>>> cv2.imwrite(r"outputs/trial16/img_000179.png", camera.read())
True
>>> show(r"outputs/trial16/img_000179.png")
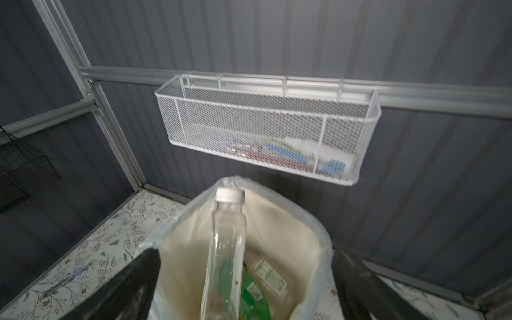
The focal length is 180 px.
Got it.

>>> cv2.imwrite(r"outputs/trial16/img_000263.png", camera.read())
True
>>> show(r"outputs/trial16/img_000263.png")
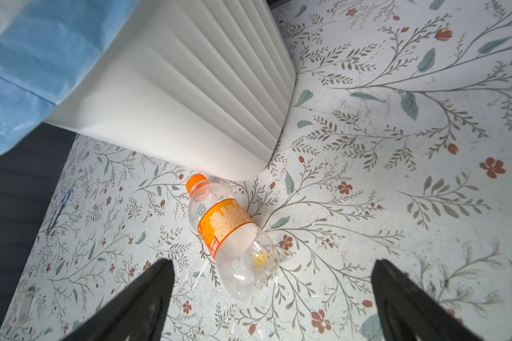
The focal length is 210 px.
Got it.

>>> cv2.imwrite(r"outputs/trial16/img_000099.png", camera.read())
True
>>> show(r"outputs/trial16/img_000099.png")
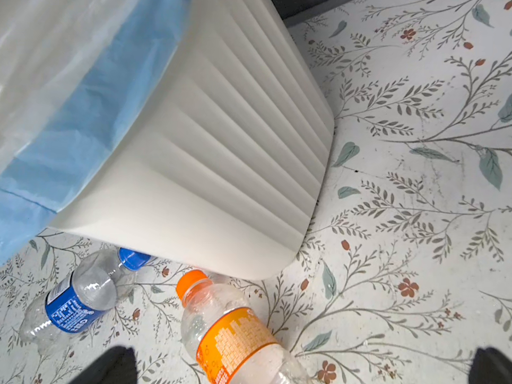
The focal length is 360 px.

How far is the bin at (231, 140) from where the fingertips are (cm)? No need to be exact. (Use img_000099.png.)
15

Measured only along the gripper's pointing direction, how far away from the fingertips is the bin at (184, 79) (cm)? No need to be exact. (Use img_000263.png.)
9

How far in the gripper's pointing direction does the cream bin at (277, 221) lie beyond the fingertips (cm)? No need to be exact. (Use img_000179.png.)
20

